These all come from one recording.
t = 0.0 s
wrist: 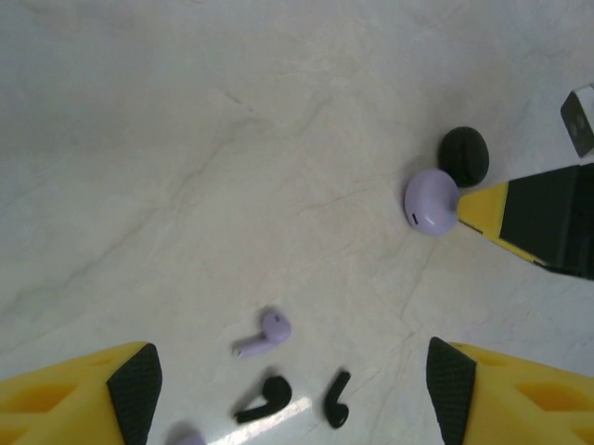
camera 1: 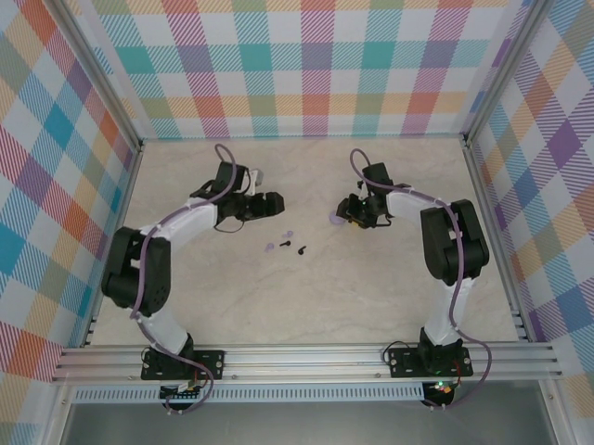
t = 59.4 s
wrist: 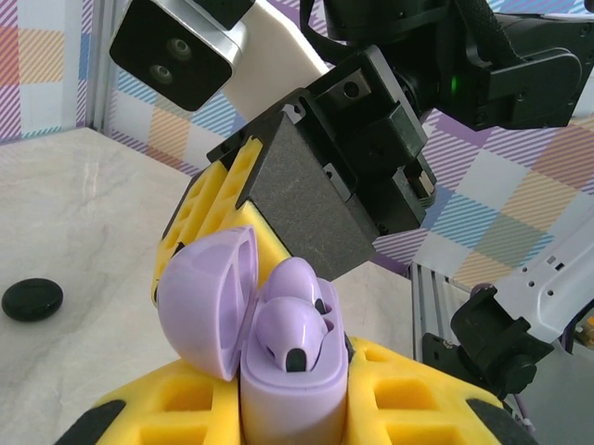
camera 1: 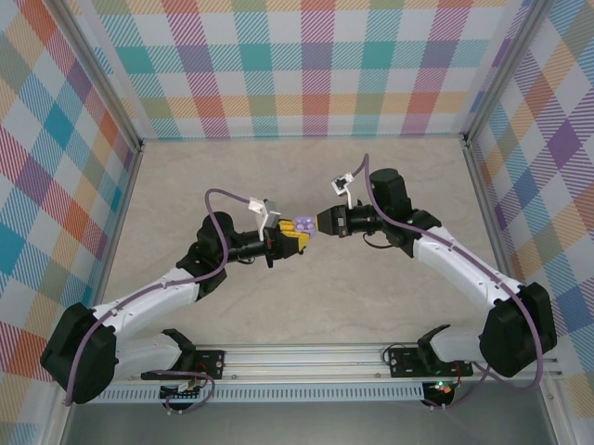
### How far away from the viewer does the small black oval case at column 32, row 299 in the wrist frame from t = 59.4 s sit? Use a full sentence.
The camera sees the small black oval case at column 32, row 299 in the wrist frame from t = 59.4 s at a depth of 34.7 cm.

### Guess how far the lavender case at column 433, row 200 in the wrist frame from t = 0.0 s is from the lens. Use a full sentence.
From where the picture was taken, the lavender case at column 433, row 200 in the wrist frame from t = 0.0 s is about 25.5 cm away.

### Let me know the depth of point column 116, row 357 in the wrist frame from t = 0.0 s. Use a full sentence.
The range from the camera to point column 116, row 357 in the wrist frame from t = 0.0 s is 7.9 cm.

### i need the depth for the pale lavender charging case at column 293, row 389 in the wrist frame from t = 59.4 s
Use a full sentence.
The pale lavender charging case at column 293, row 389 in the wrist frame from t = 59.4 s appears at a camera distance of 5.9 cm.

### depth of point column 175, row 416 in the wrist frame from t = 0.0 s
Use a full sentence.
Point column 175, row 416 in the wrist frame from t = 0.0 s lies at roughly 17.1 cm from the camera.

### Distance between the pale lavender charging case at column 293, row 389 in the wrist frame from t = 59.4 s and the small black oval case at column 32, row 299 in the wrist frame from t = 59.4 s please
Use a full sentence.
Measured point to point, the pale lavender charging case at column 293, row 389 in the wrist frame from t = 59.4 s and the small black oval case at column 32, row 299 in the wrist frame from t = 59.4 s are 38.4 cm apart.

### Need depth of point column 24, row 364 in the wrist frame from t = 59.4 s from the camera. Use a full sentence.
Point column 24, row 364 in the wrist frame from t = 59.4 s lies at roughly 31.3 cm from the camera.

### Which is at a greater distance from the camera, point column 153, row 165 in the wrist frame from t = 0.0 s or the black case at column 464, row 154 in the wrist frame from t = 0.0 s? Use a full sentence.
Between point column 153, row 165 in the wrist frame from t = 0.0 s and the black case at column 464, row 154 in the wrist frame from t = 0.0 s, the one lying at greater depth is the black case at column 464, row 154 in the wrist frame from t = 0.0 s.

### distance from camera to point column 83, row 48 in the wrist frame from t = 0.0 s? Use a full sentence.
In camera coordinates, point column 83, row 48 in the wrist frame from t = 0.0 s has a depth of 15.9 cm.

